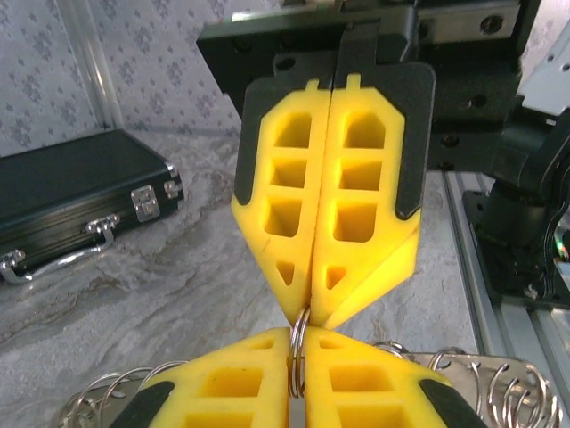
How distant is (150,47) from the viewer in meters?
0.708

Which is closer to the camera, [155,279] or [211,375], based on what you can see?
[211,375]

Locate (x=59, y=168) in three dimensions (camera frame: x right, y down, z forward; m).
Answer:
(-0.286, -0.058, 0.429)

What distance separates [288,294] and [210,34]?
88mm

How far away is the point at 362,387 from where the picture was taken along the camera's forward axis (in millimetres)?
73

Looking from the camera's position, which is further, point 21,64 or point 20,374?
point 21,64

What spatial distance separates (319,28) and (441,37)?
38 mm

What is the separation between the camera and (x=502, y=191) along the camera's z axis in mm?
355

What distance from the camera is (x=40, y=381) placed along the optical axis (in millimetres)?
269

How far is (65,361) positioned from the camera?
283 mm

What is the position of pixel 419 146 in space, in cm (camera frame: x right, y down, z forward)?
(3.2, -1.7, 8.5)

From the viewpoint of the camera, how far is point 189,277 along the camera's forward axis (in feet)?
1.186

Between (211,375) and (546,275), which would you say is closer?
(211,375)

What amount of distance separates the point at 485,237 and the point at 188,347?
0.332 m

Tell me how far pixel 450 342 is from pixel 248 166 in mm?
269

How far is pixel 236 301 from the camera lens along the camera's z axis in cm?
33.3

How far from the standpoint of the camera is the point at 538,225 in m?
0.353

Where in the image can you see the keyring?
[298,352]
